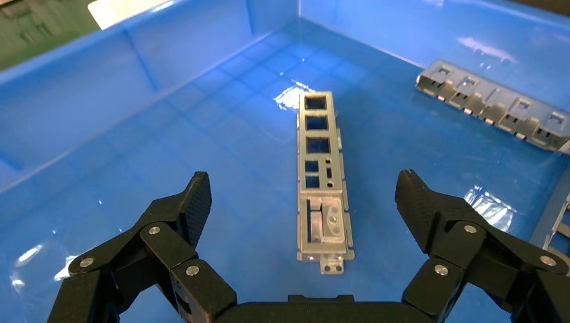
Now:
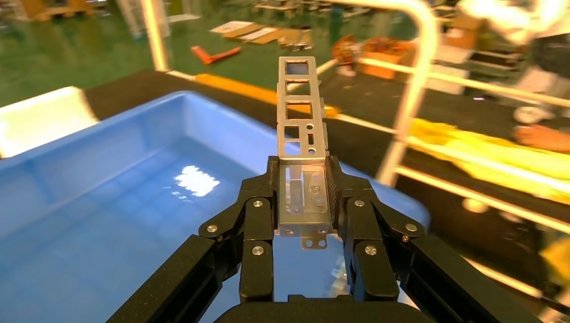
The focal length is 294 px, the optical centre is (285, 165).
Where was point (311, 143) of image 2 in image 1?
moved
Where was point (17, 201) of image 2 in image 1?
[123, 83]
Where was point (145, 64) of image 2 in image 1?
out of view
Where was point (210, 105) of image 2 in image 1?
out of view
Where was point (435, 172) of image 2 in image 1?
out of view
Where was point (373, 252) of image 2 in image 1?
on the gripper
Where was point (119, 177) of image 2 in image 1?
[226, 64]
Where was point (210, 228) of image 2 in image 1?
on the gripper
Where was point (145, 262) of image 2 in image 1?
[261, 161]
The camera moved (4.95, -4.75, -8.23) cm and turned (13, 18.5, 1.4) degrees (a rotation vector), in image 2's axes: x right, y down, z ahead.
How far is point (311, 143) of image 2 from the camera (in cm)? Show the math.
Same point in image 1: it moved, so can't triangulate
Estimated depth ≈ 17.2 cm
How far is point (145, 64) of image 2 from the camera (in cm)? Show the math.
Same point in image 1: out of view, so can't triangulate
Estimated depth ≈ 338.3 cm
